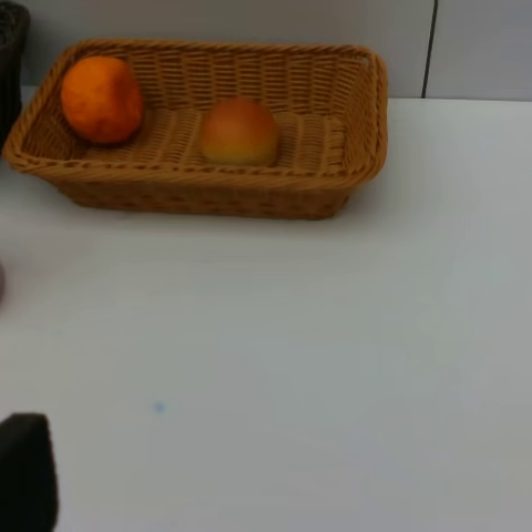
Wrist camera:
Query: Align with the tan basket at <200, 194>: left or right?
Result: Going by the photo, left.
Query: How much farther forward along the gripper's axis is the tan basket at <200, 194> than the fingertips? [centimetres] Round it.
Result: That'd be 40 centimetres.
